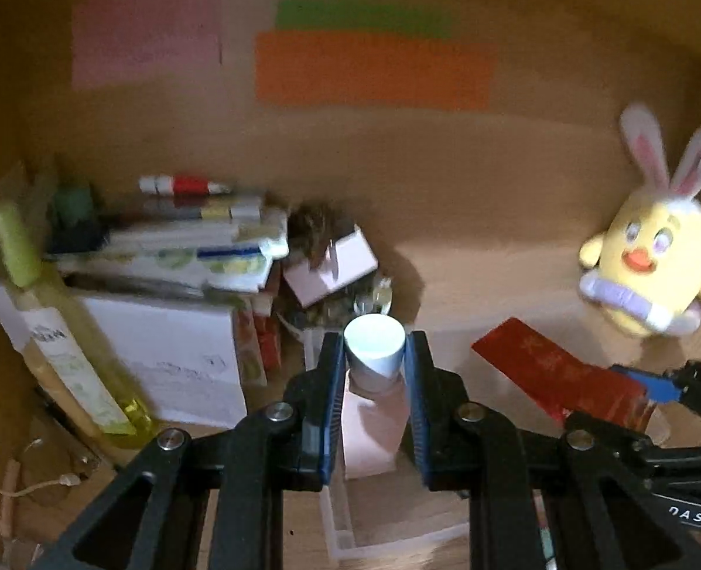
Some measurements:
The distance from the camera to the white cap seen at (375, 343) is 4.6 in.
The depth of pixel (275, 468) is 2.6 in.
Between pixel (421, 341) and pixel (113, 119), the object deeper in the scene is pixel (113, 119).
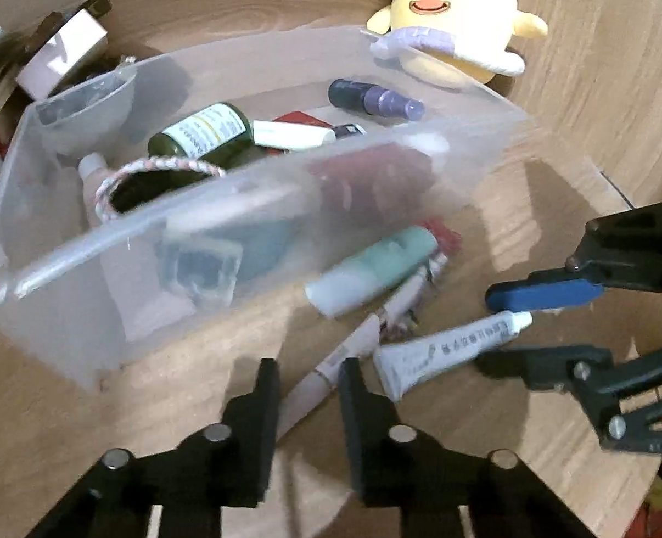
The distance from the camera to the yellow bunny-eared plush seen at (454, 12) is 9.8 in.
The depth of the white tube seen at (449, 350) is 5.4 in.
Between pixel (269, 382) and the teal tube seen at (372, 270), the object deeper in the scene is the teal tube seen at (372, 270).
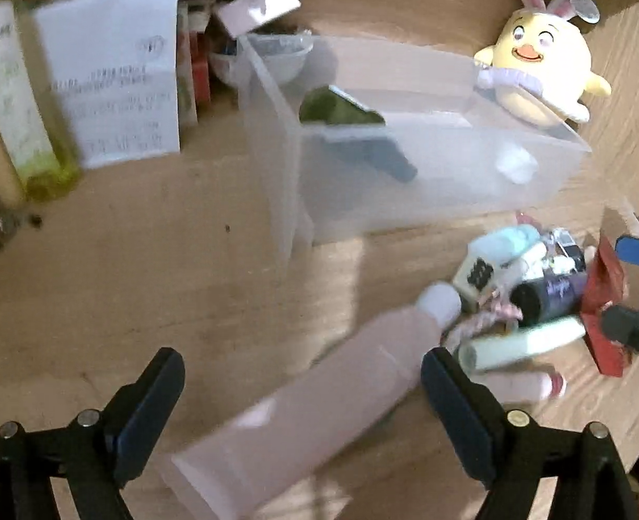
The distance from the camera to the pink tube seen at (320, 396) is 4.1 in.
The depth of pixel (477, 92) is 11.5 in.
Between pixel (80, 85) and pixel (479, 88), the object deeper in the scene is pixel (479, 88).
